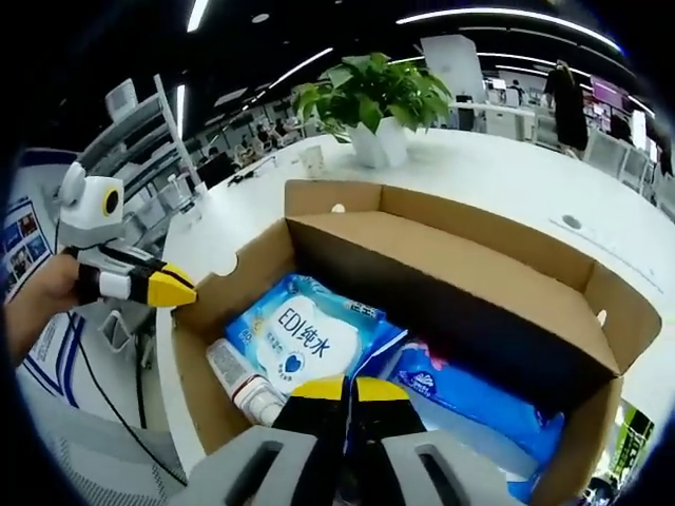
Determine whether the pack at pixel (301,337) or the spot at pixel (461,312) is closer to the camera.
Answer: The spot at pixel (461,312).
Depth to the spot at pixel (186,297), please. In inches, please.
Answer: 6.2 inches.
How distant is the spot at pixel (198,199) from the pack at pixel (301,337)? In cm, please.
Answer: 129.7 centimetres.
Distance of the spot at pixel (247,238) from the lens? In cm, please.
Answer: 41.7 centimetres.
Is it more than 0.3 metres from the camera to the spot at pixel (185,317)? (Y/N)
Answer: N.
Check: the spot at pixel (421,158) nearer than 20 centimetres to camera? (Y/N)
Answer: N.
